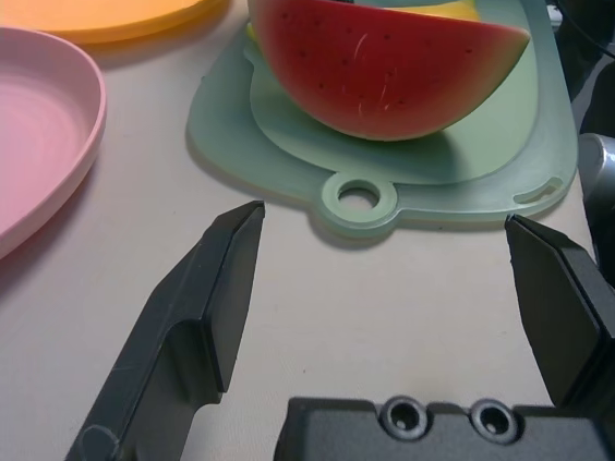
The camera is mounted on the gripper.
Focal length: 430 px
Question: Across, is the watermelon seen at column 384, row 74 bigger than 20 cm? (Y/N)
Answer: N

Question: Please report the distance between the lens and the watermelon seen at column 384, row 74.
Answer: I'd estimate 20.2 cm.

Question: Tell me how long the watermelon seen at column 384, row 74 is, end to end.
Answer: around 11.7 cm

